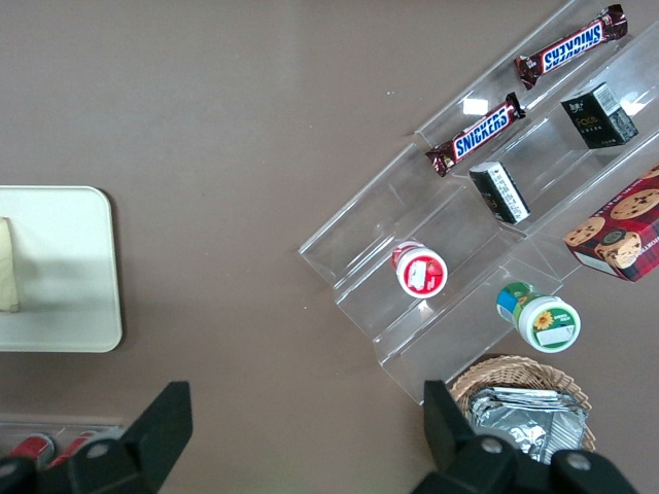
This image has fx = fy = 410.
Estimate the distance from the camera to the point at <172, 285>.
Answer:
63.0 centimetres.
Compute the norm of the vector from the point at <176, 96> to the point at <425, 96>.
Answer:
35.2 centimetres.
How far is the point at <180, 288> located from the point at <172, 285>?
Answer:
1.3 centimetres.
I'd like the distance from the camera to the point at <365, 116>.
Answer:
58.3 centimetres.
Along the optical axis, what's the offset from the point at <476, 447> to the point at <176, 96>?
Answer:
48.3 centimetres.
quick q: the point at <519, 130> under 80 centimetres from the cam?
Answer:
Yes.
